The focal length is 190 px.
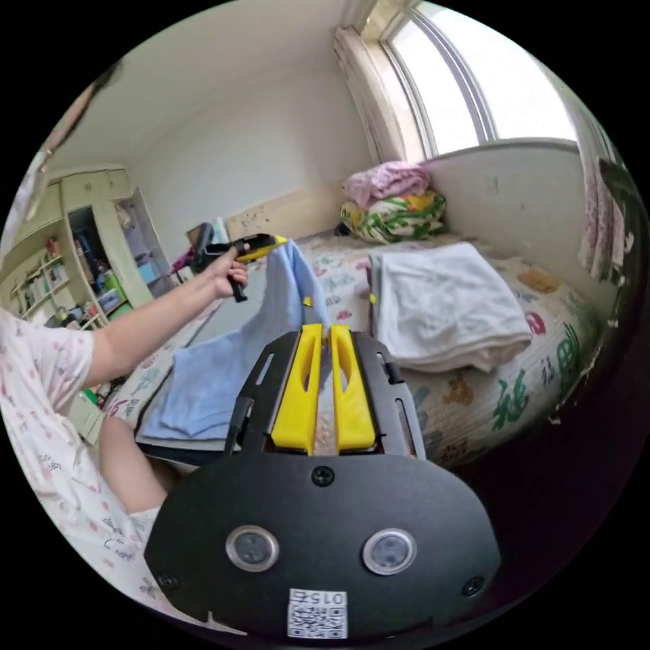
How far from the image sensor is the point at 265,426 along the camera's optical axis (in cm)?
6.3

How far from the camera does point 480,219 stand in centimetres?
77.2

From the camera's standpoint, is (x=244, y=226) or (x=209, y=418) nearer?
(x=209, y=418)

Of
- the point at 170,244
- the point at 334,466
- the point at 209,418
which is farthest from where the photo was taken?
the point at 170,244

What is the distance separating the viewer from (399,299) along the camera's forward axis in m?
0.408

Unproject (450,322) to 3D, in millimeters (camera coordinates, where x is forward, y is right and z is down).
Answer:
(301, 222, -15)

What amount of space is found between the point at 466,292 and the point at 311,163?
99.84 inches

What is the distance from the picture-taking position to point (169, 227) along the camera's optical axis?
205.3 cm

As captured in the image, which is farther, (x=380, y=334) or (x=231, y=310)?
(x=231, y=310)

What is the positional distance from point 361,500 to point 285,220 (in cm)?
265.0

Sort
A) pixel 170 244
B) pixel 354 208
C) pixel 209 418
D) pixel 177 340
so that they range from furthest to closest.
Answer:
pixel 170 244
pixel 354 208
pixel 177 340
pixel 209 418

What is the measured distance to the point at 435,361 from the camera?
300 millimetres

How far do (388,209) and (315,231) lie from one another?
4.532 ft

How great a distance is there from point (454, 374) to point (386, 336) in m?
0.153

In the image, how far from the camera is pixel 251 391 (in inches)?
3.00

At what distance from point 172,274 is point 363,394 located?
9.897 ft

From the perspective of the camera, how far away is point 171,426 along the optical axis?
1.161 ft

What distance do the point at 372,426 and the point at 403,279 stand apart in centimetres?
44.1

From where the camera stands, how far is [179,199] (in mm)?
1861

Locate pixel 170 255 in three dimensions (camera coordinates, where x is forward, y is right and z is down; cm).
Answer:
(228.4, -243.3, -117.8)

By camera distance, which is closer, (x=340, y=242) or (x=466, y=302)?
(x=466, y=302)

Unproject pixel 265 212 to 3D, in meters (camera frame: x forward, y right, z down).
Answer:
(2.132, -0.779, -1.517)

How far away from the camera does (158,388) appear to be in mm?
515
